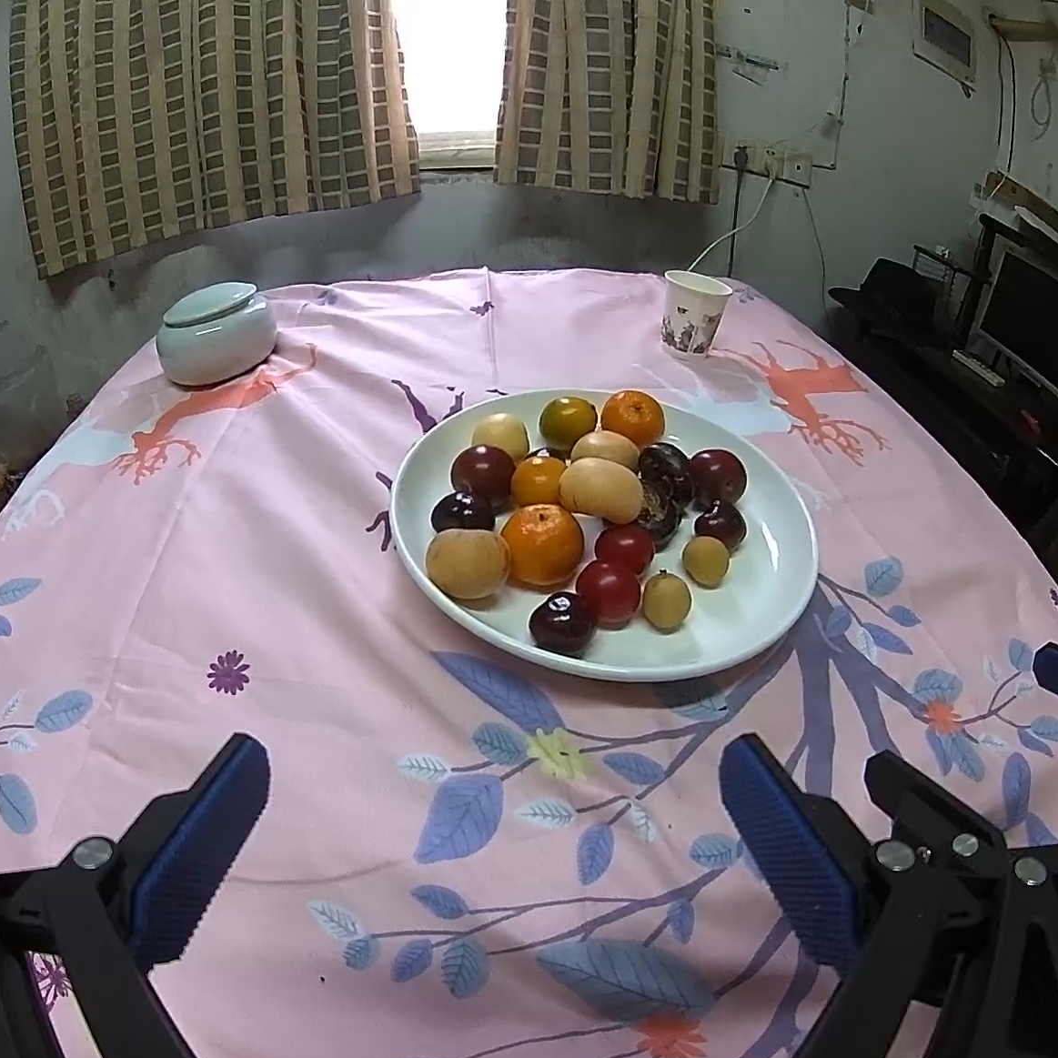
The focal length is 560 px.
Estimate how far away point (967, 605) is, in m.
0.286
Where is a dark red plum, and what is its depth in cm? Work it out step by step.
Pixel: (563, 624)
Edge pixels: (541, 604), (584, 648)
Size in pixels = √((584 − 541)² + (648 − 604)²) = 62 px
True size ≈ 2.9 cm
Distance = focal length × true size ÷ size in pixels = 560 × 2.9 ÷ 62 = 26.2 cm
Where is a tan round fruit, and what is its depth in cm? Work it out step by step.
Pixel: (468, 565)
Edge pixels: (423, 563), (508, 569)
Size in pixels = √((508 − 423)² + (569 − 563)²) = 85 px
True size ≈ 4.1 cm
Distance = focal length × true size ÷ size in pixels = 560 × 4.1 ÷ 85 = 27.0 cm
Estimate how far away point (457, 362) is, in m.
0.522
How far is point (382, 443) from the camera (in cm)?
41.6
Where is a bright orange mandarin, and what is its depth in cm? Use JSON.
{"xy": [543, 544], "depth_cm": 28.7}
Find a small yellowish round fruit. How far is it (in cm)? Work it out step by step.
Pixel: (666, 601)
Edge pixels: (654, 627), (677, 576)
Size in pixels = √((677 − 654)² + (627 − 576)²) = 56 px
True size ≈ 2.9 cm
Distance = focal length × true size ÷ size in pixels = 560 × 2.9 ÷ 56 = 29.0 cm
